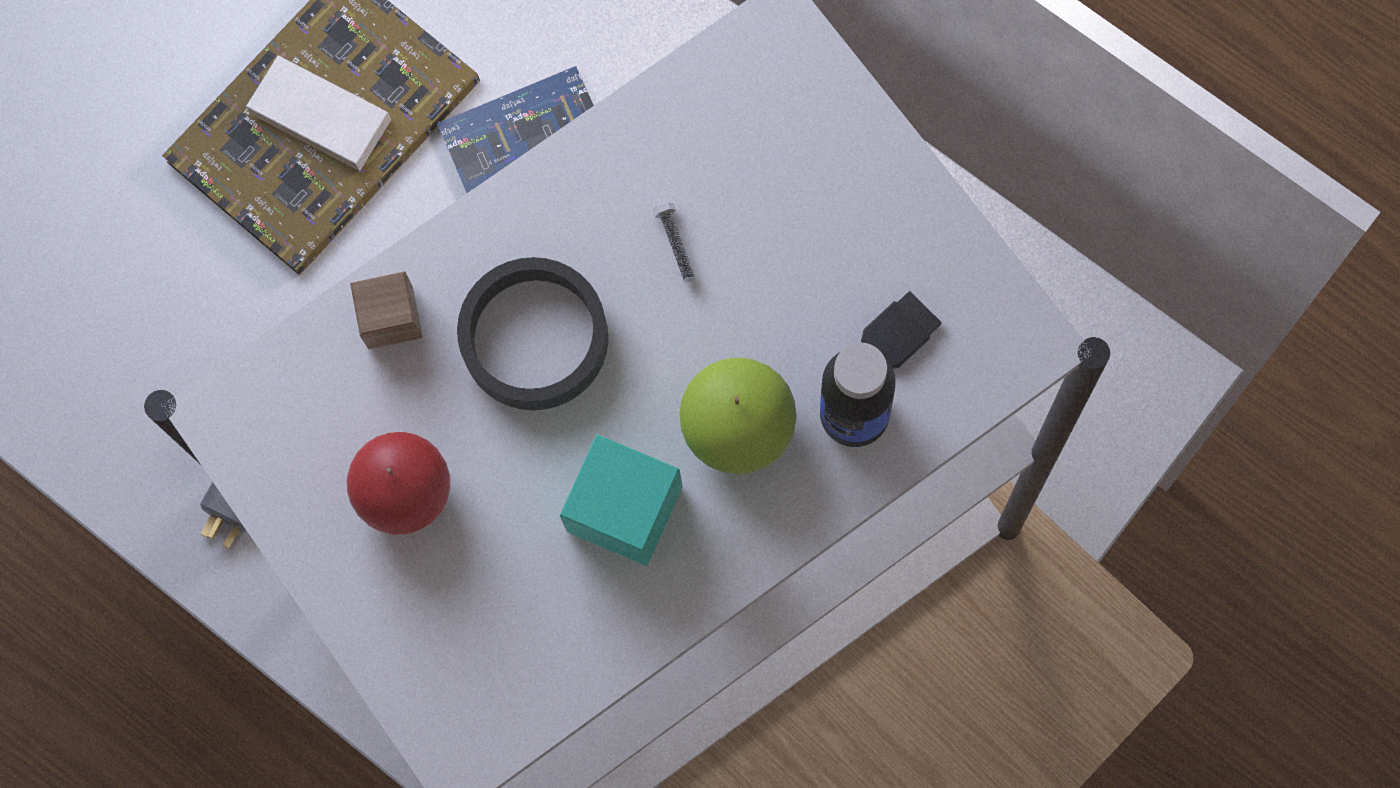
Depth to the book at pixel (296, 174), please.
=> 2.14 metres
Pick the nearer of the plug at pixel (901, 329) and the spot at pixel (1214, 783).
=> the plug at pixel (901, 329)
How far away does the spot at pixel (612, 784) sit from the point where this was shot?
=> 2.01 metres
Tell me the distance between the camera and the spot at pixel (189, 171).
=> 2.14 metres
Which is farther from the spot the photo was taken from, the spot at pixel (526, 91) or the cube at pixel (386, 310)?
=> the spot at pixel (526, 91)
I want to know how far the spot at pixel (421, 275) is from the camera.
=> 1.53 metres
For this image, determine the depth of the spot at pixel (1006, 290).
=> 1.51 metres
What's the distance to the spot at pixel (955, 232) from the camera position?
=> 1.52 metres
